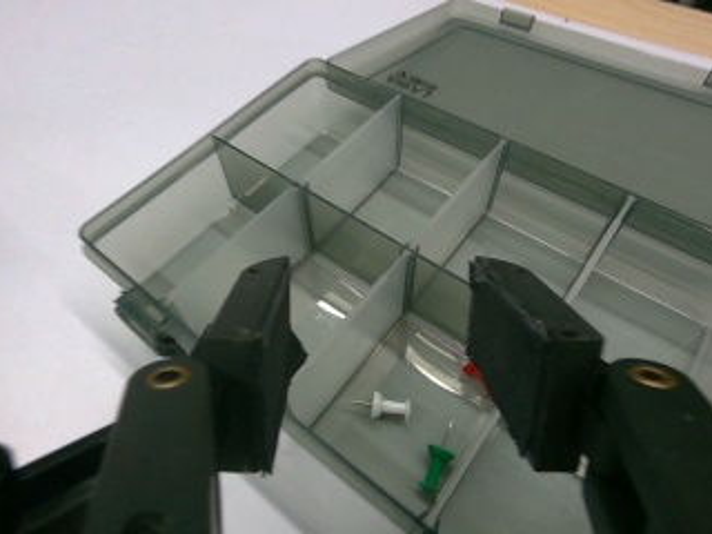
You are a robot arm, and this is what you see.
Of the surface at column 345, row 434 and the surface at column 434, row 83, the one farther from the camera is the surface at column 434, row 83.
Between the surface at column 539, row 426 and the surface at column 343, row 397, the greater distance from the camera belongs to the surface at column 343, row 397.
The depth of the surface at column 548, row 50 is 27.7 centimeters.
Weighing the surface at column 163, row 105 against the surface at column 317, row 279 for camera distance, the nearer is the surface at column 317, row 279.
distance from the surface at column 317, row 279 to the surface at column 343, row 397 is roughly 5.1 centimeters
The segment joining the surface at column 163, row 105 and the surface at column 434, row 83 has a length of 15.2 centimeters.
